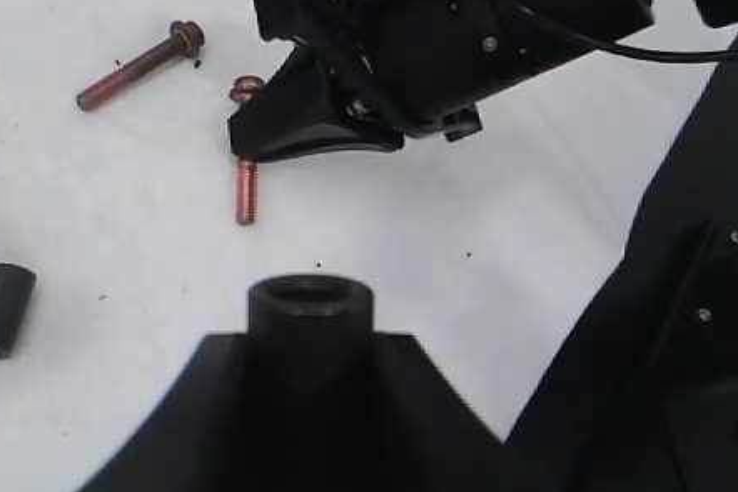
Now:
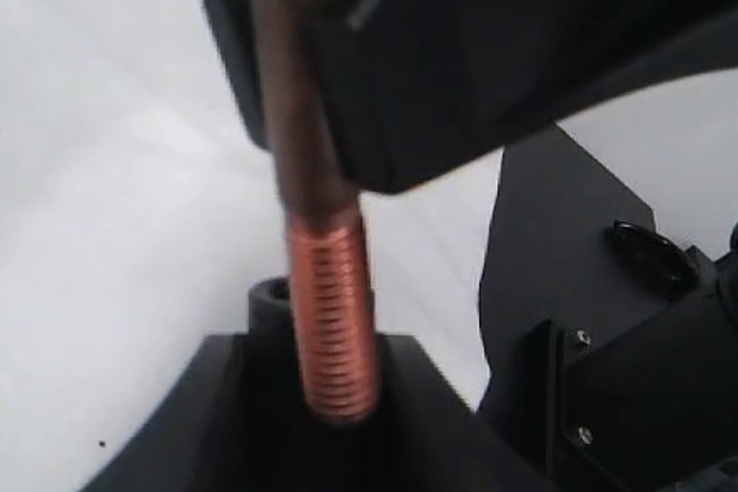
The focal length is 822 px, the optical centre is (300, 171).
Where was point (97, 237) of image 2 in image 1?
hidden
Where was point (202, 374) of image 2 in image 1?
on the gripper
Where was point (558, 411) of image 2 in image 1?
[689, 292]
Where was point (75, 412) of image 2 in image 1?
[305, 246]
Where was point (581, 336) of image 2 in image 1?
[734, 236]
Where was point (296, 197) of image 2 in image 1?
moved
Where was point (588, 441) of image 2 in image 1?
[707, 319]
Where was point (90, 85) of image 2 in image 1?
hidden
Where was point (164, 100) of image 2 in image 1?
hidden
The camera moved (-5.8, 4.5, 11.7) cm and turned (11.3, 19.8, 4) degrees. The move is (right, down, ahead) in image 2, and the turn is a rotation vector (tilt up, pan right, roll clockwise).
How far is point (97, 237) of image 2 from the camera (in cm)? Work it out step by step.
Same point in image 1: hidden, so can't triangulate
Depth: about 28.7 cm
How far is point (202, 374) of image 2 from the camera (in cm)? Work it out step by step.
Same point in image 1: it moves with the camera, so can't triangulate
Depth: about 10.1 cm
